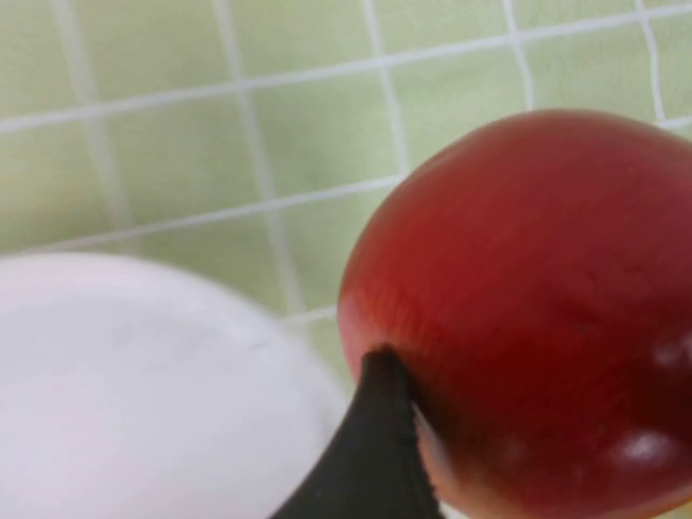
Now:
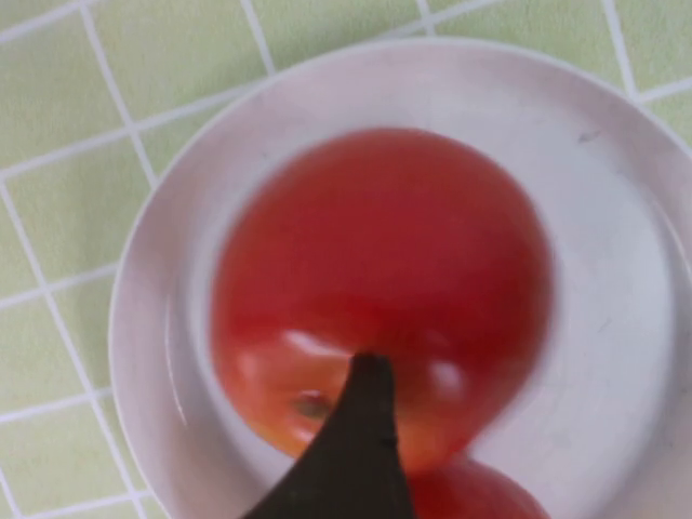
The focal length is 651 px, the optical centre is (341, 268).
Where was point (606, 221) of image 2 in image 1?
[273, 419]
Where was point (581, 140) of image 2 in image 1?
[254, 349]
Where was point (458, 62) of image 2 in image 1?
[146, 278]
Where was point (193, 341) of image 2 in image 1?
out of view
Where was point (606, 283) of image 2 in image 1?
[271, 475]
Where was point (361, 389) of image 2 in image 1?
on the gripper
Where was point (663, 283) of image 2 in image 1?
hidden
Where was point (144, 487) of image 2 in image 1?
out of view
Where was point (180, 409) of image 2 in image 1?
out of view
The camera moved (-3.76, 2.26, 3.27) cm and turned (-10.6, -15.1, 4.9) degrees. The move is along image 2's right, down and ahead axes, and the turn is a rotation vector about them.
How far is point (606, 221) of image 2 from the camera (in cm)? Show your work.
Same point in image 1: (273, 419)
Lens distortion: small
Corrected for the turn = (273, 419) rotated by (10.6, 15.1, -4.9) degrees = (453, 294)
Disparity in x = 453 - 606 = -153 px
Pixels from centre = 453 - 341 = 112 px
Depth = (focal length * move right - pixels from centre * move ahead) / disparity = (651 * (-3.76) - 112 * 3.27) / (-153) = (-2447.76 - 366.24) / (-153) = -2814 / (-153) = 18.4 cm
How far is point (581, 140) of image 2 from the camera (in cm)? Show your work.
Same point in image 1: (254, 349)
Lens distortion: small
Corrected for the turn = (254, 349) rotated by (10.6, 15.1, -4.9) degrees = (429, 227)
Disparity in x = 429 - 581 = -152 px
Pixels from centre = 429 - 341 = 88 px
Depth = (focal length * move right - pixels from centre * move ahead) / disparity = (651 * (-3.76) - 88 * 3.27) / (-152) = (-2447.76 - 287.76) / (-152) = -2735.52 / (-152) = 18.0 cm
